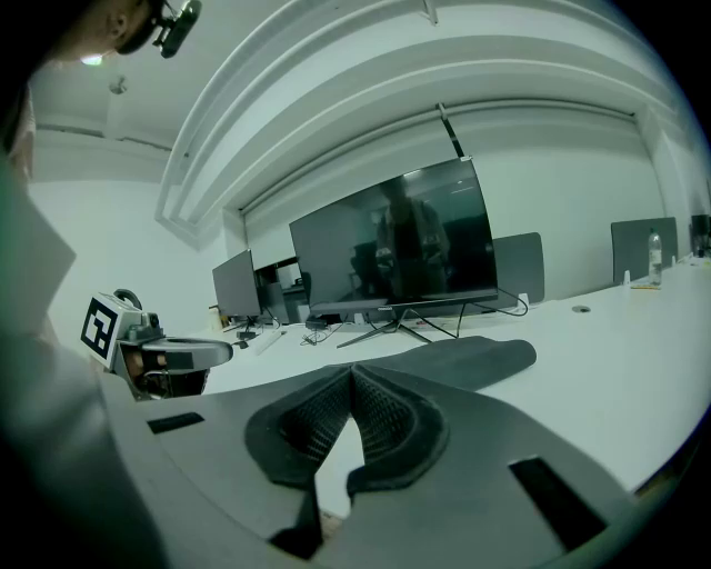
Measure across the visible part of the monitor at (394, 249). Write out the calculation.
Actual size ≈ 35.8 cm
Edges: (379, 183), (408, 307)
Apparent size = sqrt((408 - 379)^2 + (307 - 183)^2) = 127 px
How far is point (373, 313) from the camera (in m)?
0.67
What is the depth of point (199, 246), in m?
1.57
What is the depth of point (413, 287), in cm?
44.4
